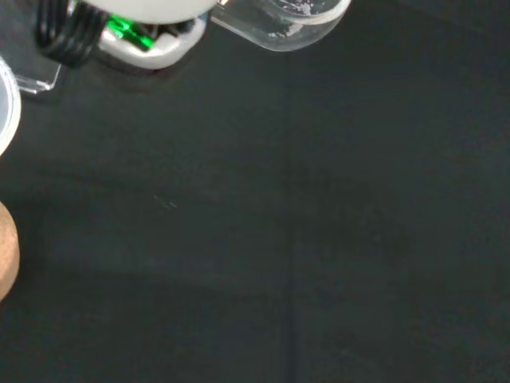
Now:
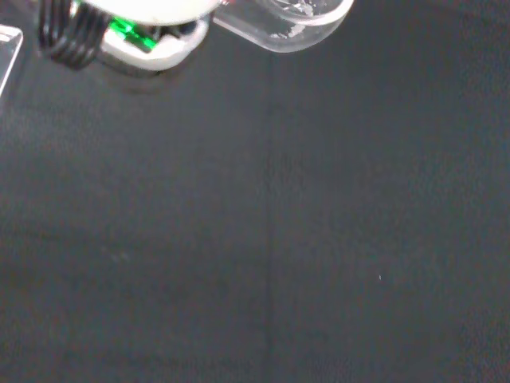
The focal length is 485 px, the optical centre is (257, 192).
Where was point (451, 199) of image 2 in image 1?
[438, 175]
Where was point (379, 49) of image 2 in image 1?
[380, 44]
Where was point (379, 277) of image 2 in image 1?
[380, 234]
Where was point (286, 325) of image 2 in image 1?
[306, 267]
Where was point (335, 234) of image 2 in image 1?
[345, 197]
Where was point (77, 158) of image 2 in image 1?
[130, 118]
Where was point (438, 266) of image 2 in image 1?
[427, 228]
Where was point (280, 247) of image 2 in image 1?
[300, 204]
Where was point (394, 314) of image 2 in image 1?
[391, 264]
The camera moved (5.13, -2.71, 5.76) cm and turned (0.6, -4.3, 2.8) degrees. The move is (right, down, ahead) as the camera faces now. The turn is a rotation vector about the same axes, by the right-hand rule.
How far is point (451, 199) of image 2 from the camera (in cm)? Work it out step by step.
Same point in image 1: (438, 175)
Lens distortion: small
With the camera's turn undone = (438, 175) rotated by (-0.6, 4.3, -2.8) degrees = (480, 170)
Parallax in x = 480 - 451 = 29 px
Pixels from centre = 480 - 257 = 223 px
Depth = (focal length * move right - pixels from centre * move ahead) / parallax = (485 * 5.13 - 223 * 5.76) / 29 = (2488.05 - 1284.48) / 29 = 1203.57 / 29 = 41.5 cm
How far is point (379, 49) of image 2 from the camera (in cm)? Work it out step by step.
Same point in image 1: (380, 44)
Lens distortion: small
With the camera's turn undone = (380, 44) rotated by (-0.6, 4.3, -2.8) degrees = (412, 40)
Parallax in x = 412 - 379 = 33 px
Pixels from centre = 412 - 257 = 155 px
Depth = (focal length * move right - pixels from centre * move ahead) / parallax = (485 * 5.13 - 155 * 5.76) / 33 = (2488.05 - 892.8) / 33 = 1595.25 / 33 = 48.3 cm
